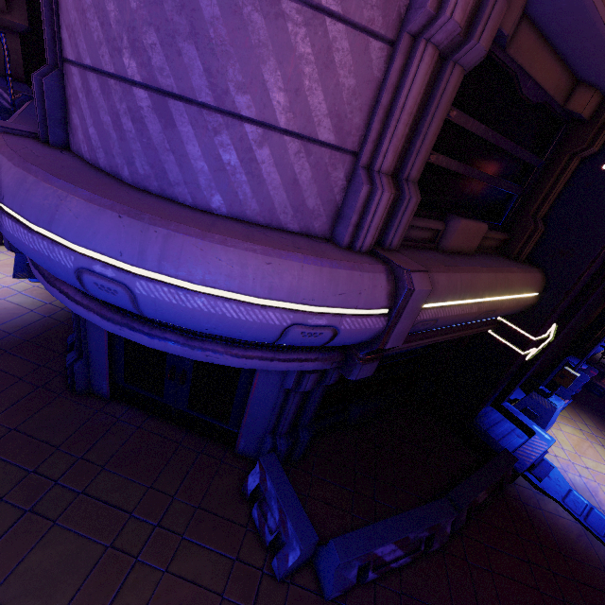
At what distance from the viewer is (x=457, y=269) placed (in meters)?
4.47

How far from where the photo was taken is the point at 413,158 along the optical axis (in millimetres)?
3600

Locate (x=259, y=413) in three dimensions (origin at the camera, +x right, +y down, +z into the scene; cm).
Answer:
(-77, 200, 544)

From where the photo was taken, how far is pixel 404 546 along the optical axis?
496 centimetres

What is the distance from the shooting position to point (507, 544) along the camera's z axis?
5980 millimetres

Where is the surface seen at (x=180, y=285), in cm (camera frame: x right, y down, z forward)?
(-118, -16, 290)

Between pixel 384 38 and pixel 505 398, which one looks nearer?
pixel 384 38

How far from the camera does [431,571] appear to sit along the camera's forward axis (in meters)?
5.21

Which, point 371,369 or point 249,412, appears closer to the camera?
point 371,369

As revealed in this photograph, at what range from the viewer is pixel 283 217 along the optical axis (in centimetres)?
357

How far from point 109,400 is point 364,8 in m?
7.44

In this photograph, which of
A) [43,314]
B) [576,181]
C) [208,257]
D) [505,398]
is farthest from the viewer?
[505,398]

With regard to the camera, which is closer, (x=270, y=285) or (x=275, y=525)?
(x=270, y=285)

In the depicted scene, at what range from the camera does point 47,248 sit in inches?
118

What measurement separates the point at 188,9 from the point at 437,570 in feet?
27.4

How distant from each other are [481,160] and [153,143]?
4.90 metres

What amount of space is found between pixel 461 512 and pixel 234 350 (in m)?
5.42

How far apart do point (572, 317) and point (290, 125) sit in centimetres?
875

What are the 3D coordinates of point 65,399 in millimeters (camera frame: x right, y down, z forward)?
(-4721, 1932, 6031)

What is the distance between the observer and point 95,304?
3.72 m

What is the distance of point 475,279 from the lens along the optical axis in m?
4.70

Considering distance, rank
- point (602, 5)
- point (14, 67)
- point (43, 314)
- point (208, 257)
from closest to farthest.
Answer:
point (208, 257) → point (602, 5) → point (43, 314) → point (14, 67)

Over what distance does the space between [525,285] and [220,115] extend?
6.07 meters
